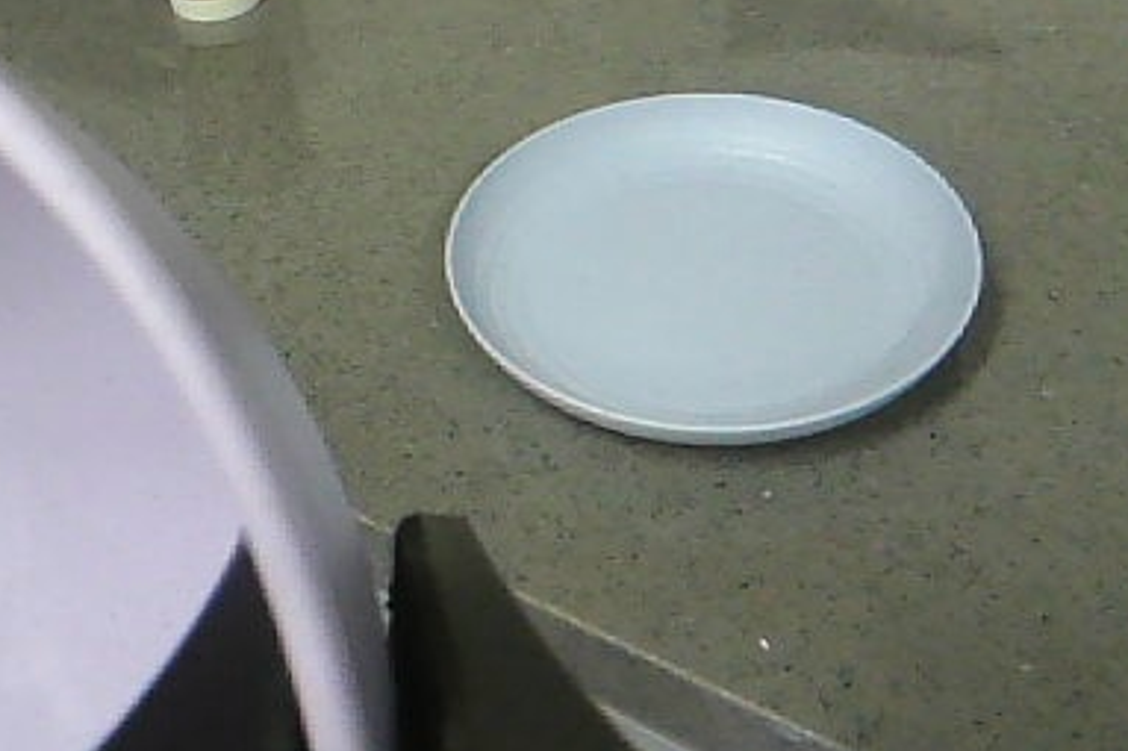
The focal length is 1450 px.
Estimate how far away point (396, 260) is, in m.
0.697
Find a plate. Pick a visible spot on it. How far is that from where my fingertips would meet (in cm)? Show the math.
Where the fingertips would meet: at (367, 620), depth ≈ 12.0 cm
Plate: at (702, 269), depth ≈ 65.3 cm
Ahead = object depth - fingertip depth = 65.3 - 12.0 = 53.3 cm
Right of the fingertips ≈ 15.1 cm
Down from the fingertips ≈ -2.5 cm
Distance = sqrt(ahead^2 + right^2 + down^2) = sqrt(53.3^2 + 15.1^2 + (-2.5)^2) = 55.5 cm
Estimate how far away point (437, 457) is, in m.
0.596
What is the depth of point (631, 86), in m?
0.784
